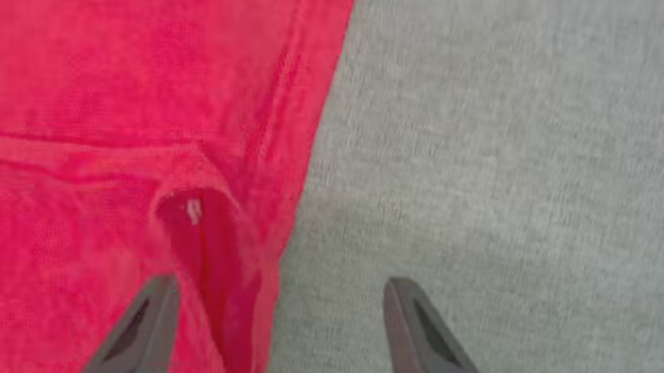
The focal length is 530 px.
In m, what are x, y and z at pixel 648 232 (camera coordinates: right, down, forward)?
(0.096, 0.014, 0.172)

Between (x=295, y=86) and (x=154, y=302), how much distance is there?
0.289 feet

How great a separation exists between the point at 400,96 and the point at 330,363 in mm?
86

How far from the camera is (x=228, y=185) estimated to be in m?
0.142

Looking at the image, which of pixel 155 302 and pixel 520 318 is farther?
pixel 520 318

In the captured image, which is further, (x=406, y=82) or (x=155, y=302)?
(x=406, y=82)

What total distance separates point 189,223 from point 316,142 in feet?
0.161

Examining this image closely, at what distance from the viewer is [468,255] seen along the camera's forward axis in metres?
0.166

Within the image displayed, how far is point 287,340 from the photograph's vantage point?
0.159m

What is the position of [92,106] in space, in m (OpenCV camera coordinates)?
(-0.073, -0.025, 0.156)

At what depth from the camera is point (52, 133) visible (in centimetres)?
15.4

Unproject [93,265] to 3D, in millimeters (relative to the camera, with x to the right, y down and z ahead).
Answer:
(-70, 23, 149)

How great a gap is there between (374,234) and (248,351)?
2.04 inches

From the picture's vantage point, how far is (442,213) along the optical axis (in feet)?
0.550

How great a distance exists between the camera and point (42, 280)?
0.487ft

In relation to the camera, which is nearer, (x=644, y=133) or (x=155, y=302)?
(x=155, y=302)

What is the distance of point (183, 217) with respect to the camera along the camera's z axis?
14.1 cm

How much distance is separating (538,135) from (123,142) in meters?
0.129

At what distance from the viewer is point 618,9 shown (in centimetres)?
18.5

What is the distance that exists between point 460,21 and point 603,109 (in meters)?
0.053

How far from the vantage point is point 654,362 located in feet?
0.545
